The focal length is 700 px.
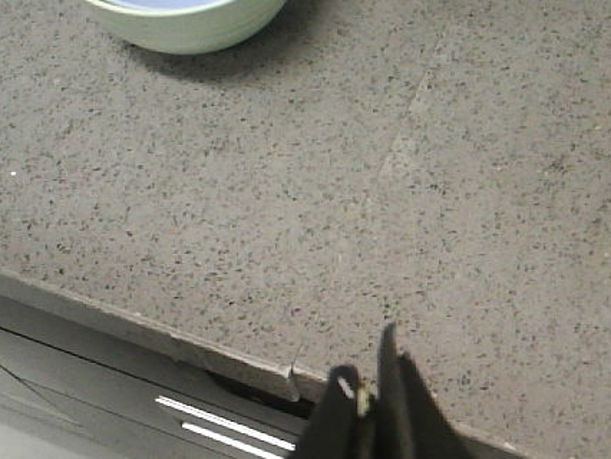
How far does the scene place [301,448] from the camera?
87mm

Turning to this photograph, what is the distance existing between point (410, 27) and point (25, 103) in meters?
0.22

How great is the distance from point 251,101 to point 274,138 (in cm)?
2.9

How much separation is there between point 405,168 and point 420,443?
27.7cm

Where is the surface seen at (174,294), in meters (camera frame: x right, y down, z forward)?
(-0.060, 0.030, 0.330)

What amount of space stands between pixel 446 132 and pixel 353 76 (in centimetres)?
6.3

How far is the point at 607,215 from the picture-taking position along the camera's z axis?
0.33 m

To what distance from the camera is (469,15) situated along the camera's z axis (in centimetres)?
40.5

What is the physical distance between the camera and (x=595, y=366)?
11.54 inches

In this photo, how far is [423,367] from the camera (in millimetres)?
301

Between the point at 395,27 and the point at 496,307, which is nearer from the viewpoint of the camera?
the point at 496,307

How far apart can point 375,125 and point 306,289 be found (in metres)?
0.10

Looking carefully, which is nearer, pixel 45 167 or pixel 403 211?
pixel 403 211

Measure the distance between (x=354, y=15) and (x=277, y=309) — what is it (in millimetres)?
190

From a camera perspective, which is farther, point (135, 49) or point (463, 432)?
point (135, 49)

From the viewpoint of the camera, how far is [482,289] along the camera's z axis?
0.32 meters

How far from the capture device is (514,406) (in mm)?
288

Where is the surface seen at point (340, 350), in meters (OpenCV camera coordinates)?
(0.015, 0.053, 0.308)

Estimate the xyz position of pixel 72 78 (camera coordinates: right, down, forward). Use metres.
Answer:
(-0.128, -0.084, 0.404)

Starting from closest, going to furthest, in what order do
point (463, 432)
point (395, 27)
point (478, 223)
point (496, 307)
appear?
point (463, 432) → point (496, 307) → point (478, 223) → point (395, 27)

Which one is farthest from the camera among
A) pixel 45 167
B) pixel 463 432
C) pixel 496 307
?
pixel 45 167

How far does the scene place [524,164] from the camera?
1.144 ft

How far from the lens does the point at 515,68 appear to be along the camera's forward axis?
0.38m
